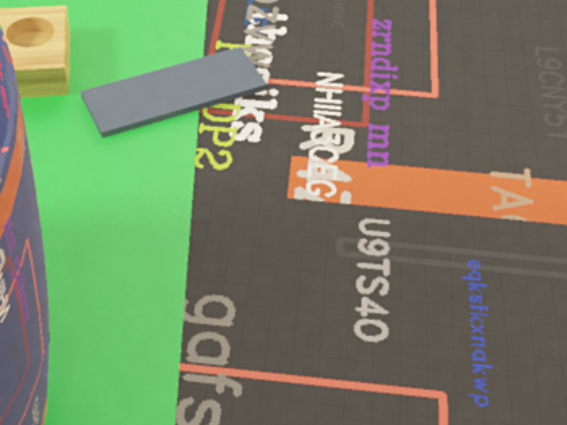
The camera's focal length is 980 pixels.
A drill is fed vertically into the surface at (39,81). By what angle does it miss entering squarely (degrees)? approximately 90°
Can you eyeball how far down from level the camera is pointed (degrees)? approximately 49°
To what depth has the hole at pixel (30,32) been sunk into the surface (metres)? approximately 0.010 m
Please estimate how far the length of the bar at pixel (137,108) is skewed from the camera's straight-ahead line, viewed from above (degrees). approximately 61°
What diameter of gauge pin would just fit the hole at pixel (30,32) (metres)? approximately 0.026 m
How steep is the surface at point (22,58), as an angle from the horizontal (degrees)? approximately 0°
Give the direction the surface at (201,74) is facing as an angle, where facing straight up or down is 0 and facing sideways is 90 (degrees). approximately 0°
